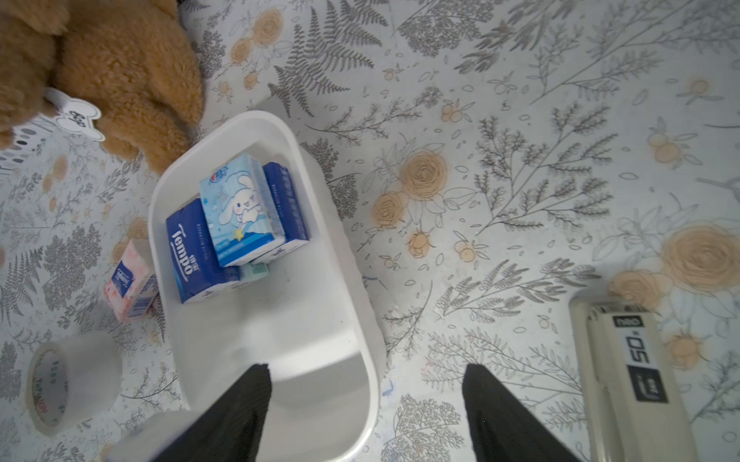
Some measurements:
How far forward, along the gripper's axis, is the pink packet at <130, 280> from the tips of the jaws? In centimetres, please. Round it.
17 cm
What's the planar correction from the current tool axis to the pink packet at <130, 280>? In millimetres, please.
265 mm left / 87 mm down
